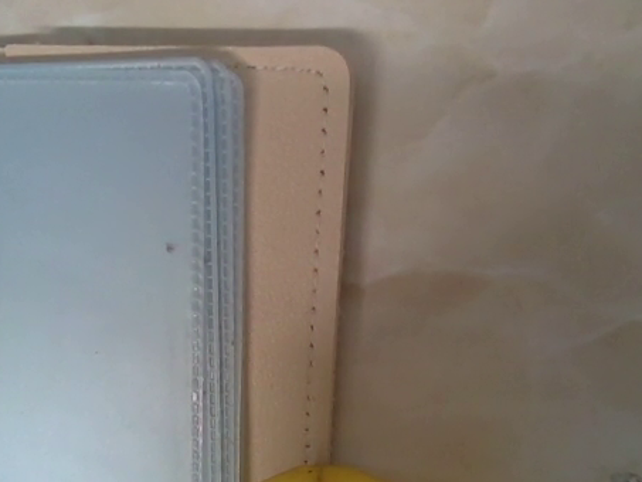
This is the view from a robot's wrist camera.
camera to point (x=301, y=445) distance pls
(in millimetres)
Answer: 91 millimetres
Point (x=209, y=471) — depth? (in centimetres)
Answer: 9.3 centimetres
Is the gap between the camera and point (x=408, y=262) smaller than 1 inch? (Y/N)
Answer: N
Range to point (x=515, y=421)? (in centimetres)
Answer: 8.3 centimetres
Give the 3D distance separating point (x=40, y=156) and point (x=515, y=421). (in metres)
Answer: 0.088 metres
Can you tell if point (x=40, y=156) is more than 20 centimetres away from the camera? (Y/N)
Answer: N
